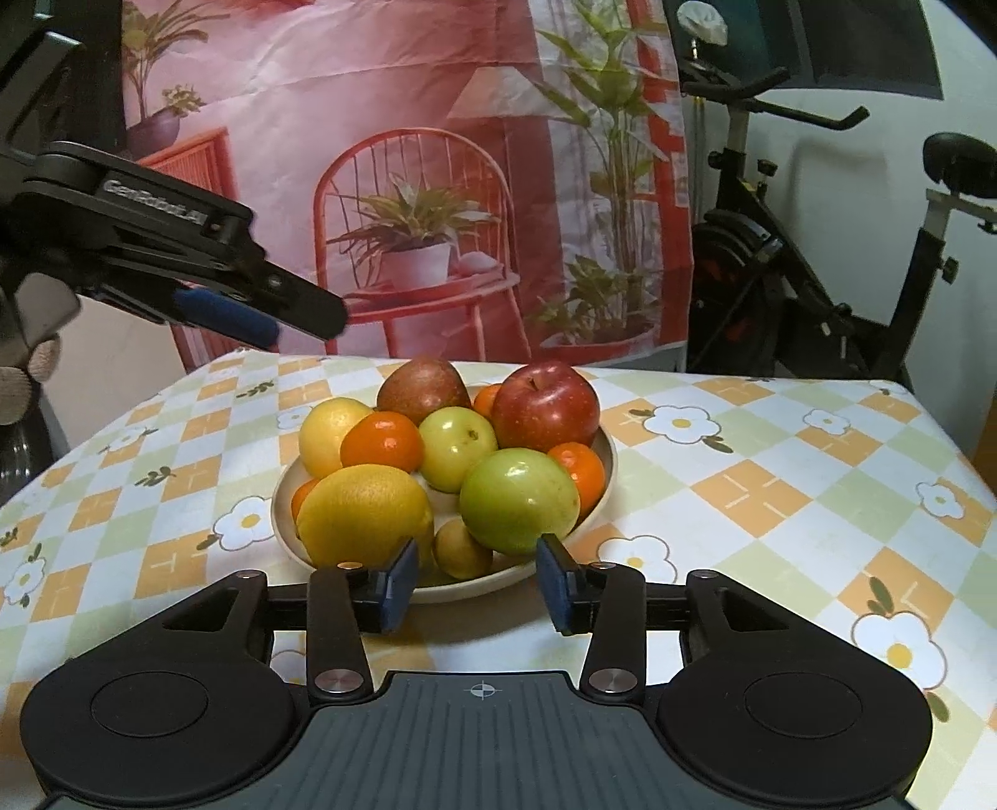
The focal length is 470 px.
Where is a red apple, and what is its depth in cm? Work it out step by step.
Location: (546, 405)
Opposite edges: (490, 410), (598, 402)
Apparent size = √((598 - 490)² + (410 - 402)²) = 108 px
True size ≈ 6.0 cm
Depth = focal length × true size / apparent size = 470 × 6.0 / 108 = 26.1 cm
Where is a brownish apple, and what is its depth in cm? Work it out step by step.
Location: (424, 387)
Opposite edges: (376, 406), (460, 376)
Apparent size = √((460 - 376)² + (406 - 376)²) = 89 px
True size ≈ 5.6 cm
Depth = focal length × true size / apparent size = 470 × 5.6 / 89 = 29.6 cm
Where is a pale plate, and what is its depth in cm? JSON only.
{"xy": [610, 473], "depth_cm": 22.9}
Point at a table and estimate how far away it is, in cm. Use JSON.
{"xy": [779, 499], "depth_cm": 22.2}
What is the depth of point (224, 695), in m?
0.05
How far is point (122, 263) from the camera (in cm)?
12.0
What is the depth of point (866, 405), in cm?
29.4
